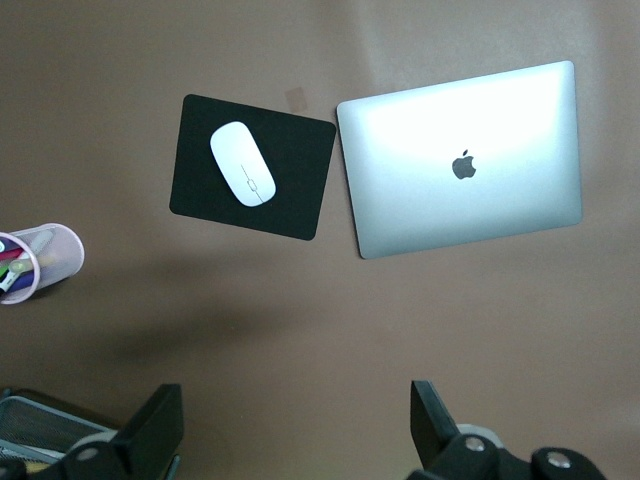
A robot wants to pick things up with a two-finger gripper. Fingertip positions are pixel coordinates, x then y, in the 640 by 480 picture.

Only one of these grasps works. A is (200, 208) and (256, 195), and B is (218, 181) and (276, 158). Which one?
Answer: B

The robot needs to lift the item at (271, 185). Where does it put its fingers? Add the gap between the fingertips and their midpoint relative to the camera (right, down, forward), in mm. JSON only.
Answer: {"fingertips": [[220, 177], [269, 152]], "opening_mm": 76, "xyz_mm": [-104, -106, 517]}

